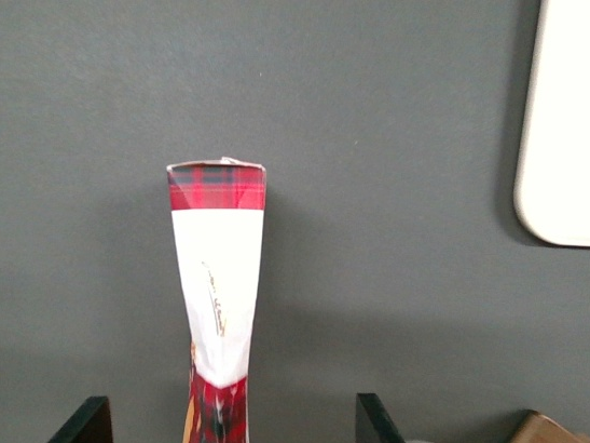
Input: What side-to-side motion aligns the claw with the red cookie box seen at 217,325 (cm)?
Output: 0.5 cm left.
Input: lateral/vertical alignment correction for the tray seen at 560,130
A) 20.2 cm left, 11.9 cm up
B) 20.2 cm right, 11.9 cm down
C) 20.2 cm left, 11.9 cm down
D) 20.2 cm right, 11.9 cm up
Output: D) 20.2 cm right, 11.9 cm up
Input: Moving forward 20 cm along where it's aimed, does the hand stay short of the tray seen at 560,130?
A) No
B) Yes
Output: A) No
